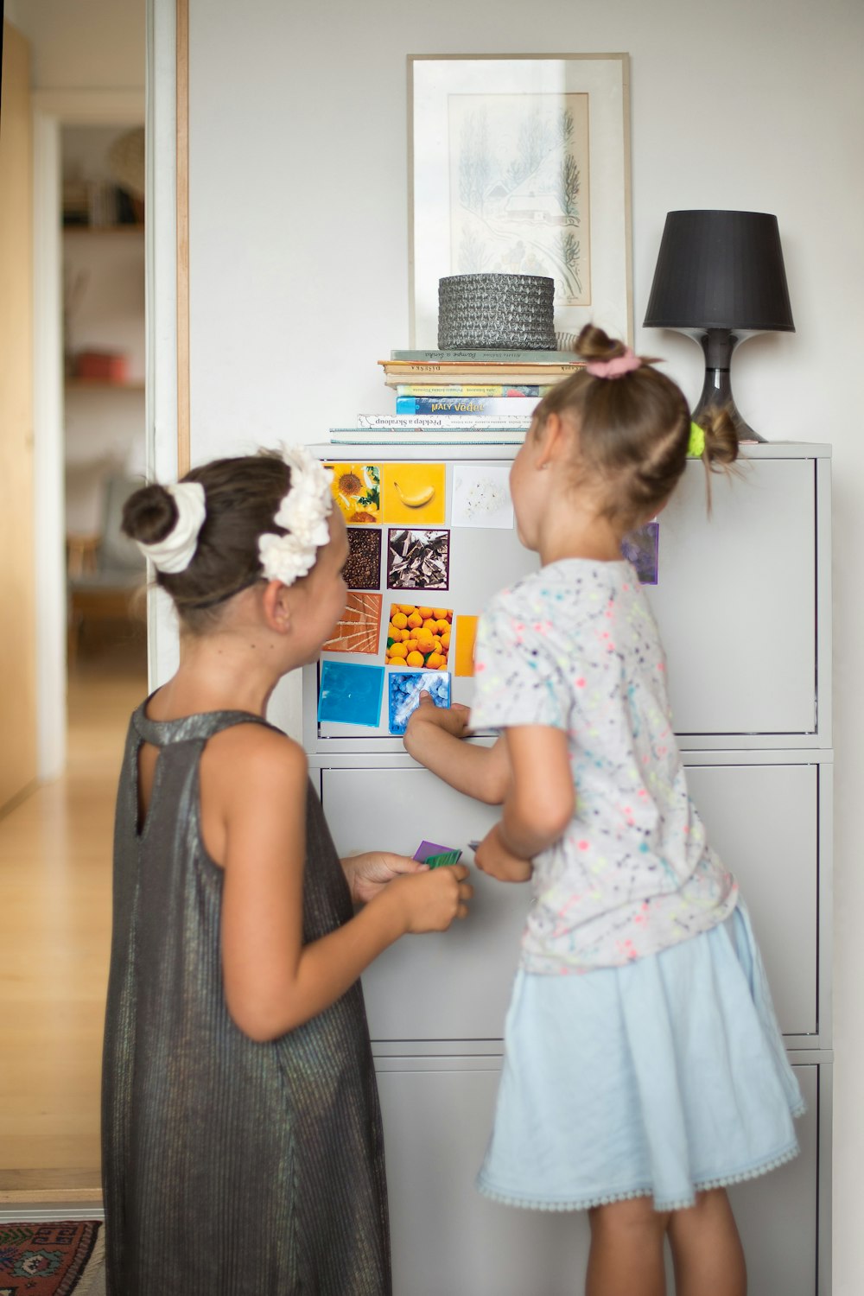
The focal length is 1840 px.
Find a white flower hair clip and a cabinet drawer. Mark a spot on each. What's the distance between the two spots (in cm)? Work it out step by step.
White flower hair clip: pixel (298, 518), depth ~ 184.7 cm
Cabinet drawer: pixel (496, 915), depth ~ 219.5 cm
Difference across the image ~ 49.7 cm
Depth difference = 219.5 - 184.7 = 34.8 cm
Distance = sqrt(difference across the image**2 + depth difference**2) = sqrt(49.7**2 + 34.8**2) = 60.7 cm
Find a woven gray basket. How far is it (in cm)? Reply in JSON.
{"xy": [495, 313], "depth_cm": 239.3}
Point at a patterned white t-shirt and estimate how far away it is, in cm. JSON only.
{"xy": [615, 769], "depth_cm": 184.6}
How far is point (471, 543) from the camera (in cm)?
217.4
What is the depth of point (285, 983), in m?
1.75
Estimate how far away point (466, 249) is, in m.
2.62
